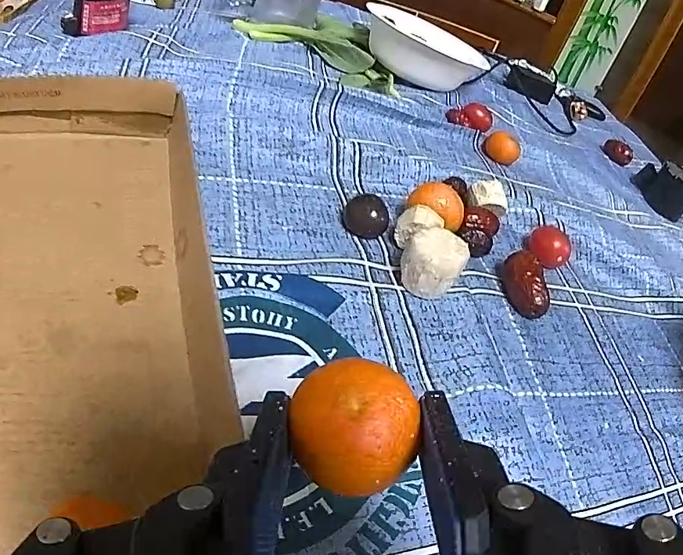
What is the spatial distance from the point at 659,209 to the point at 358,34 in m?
0.410

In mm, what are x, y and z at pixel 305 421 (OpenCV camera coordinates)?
(-8, 33, 106)

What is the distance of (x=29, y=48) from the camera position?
1.023 ft

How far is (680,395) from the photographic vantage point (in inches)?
10.46

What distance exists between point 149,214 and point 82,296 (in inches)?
2.56

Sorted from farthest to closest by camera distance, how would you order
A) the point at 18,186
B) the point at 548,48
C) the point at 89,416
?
the point at 548,48, the point at 18,186, the point at 89,416

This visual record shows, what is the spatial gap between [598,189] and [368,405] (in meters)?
0.440

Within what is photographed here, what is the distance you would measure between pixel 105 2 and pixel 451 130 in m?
0.347

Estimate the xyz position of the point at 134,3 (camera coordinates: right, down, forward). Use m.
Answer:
(-0.245, -0.320, 0.460)

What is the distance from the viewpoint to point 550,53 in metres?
0.968

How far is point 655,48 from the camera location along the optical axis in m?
0.894

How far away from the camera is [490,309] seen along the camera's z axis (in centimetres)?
26.9

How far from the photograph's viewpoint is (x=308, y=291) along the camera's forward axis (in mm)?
237

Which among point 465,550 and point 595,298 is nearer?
point 465,550

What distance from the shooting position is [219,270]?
23.2cm

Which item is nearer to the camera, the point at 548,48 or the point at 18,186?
the point at 18,186

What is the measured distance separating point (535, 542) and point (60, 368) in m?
0.173

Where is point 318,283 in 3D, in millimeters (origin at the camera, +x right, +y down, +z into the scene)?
(-12, 3, 242)

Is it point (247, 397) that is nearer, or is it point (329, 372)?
point (329, 372)

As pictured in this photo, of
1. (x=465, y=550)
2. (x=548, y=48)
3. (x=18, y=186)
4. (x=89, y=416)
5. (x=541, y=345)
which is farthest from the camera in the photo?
(x=548, y=48)

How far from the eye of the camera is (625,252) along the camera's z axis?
0.363 metres

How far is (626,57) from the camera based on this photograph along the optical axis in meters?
1.003

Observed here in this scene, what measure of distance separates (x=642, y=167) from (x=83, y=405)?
2.274ft
